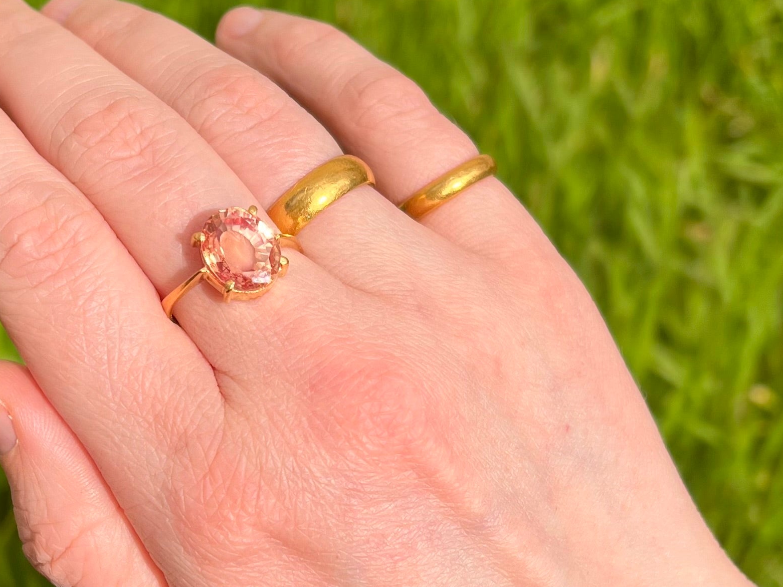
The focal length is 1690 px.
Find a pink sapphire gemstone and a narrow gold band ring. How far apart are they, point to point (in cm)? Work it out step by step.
Pink sapphire gemstone: at (241, 250), depth ≈ 24.7 cm
Narrow gold band ring: at (318, 193), depth ≈ 26.3 cm
Difference in the image plane ≈ 1.6 cm
Depth difference = 26.3 - 24.7 = 1.6 cm
Distance = √(difference in the image plane² + depth difference²) = √(1.6² + 1.6²) = 2.3 cm
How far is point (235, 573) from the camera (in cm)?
24.6
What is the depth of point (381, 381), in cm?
25.1
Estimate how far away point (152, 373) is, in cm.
24.9
